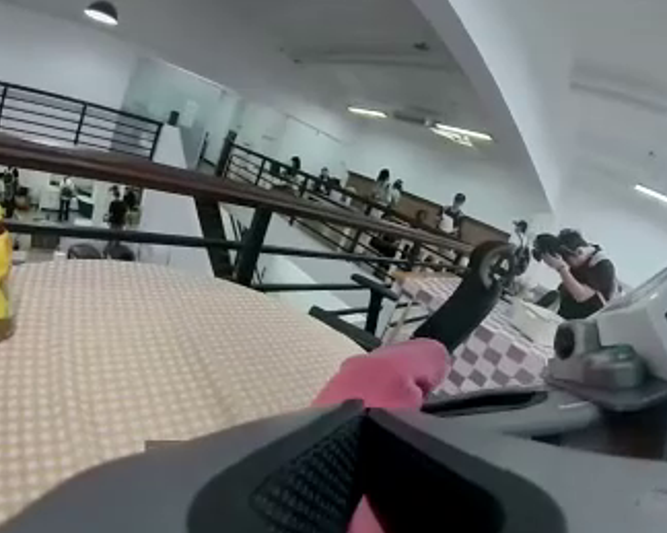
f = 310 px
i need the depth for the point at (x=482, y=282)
Along the camera's viewing axis, the point at (x=482, y=282) is 1.00 m out.

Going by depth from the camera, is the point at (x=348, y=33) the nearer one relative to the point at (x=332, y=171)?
yes

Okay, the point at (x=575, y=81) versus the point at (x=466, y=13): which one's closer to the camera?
For the point at (x=575, y=81) versus the point at (x=466, y=13), closer to the camera is the point at (x=466, y=13).

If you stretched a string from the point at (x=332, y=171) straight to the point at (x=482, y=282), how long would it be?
The straight-line distance between the point at (x=332, y=171) and the point at (x=482, y=282) is 6.50 m.

